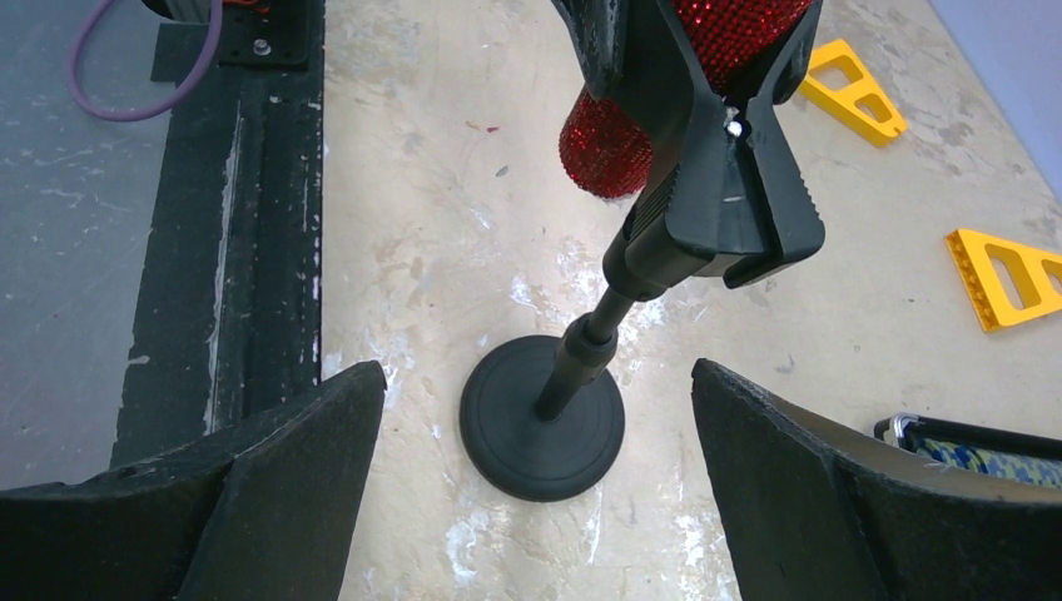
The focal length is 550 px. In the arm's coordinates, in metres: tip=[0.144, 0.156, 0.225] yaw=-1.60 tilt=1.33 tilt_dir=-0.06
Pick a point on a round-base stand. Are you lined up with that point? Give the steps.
Round-base stand: pixel (540, 457)
Where the gripper would land if lowered straight down: (485, 520)
Gap right in the image ≈ 0.032 m
Gap up in the image ≈ 0.037 m
Image right, in the arm's axes = (cos(yaw), sin(yaw)) = (cos(-1.60), sin(-1.60)) = (-0.029, -1.000)
Image up, in the arm's axes = (-sin(yaw), cos(yaw)) = (1.000, -0.029)
Move = gap right · image right + gap up · image up = 0.032 · (-0.029, -1.000) + 0.037 · (1.000, -0.029) = (0.036, -0.033) m
Target = tip + move = (0.144, 0.156) + (0.036, -0.033) = (0.180, 0.123) m
Distance to move = √(0.036² + (-0.033)²) = 0.049 m
Lined up (within 0.02 m)? 0.049 ≥ 0.02, so no
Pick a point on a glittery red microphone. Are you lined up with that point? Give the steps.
Glittery red microphone: pixel (732, 28)
Where the gripper would land if lowered straight down: (485, 520)
Gap right in the image ≈ 0.038 m
Gap up in the image ≈ 0.072 m
Image right, in the arm's axes = (cos(yaw), sin(yaw)) = (cos(-1.60), sin(-1.60)) = (-0.029, -1.000)
Image up, in the arm's axes = (-sin(yaw), cos(yaw)) = (1.000, -0.029)
Move = gap right · image right + gap up · image up = 0.038 · (-0.029, -1.000) + 0.072 · (1.000, -0.029) = (0.071, -0.040) m
Target = tip + move = (0.144, 0.156) + (0.071, -0.040) = (0.215, 0.116) m
Distance to move = √(0.071² + (-0.040)²) = 0.081 m
Lined up (within 0.02 m)? 0.081 ≥ 0.02, so no
